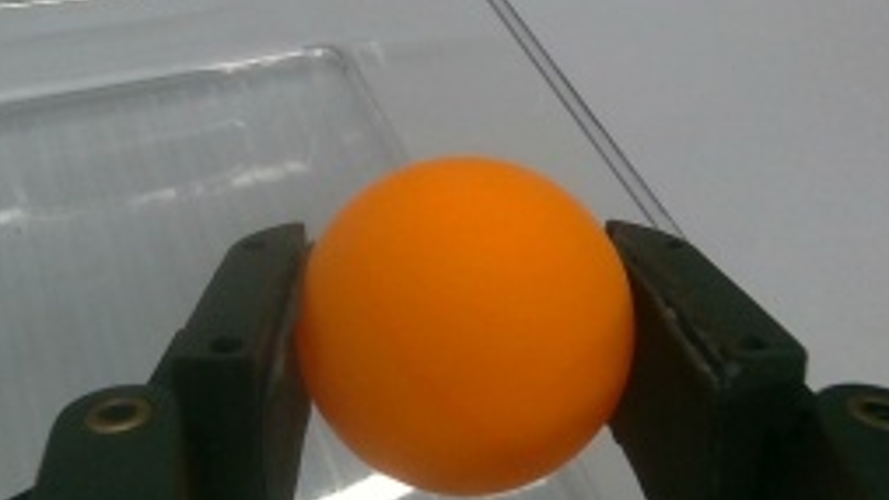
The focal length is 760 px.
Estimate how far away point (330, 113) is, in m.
0.261
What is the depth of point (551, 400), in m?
0.071
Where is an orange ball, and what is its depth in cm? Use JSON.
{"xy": [467, 309], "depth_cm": 6.8}
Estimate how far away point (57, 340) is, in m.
0.200
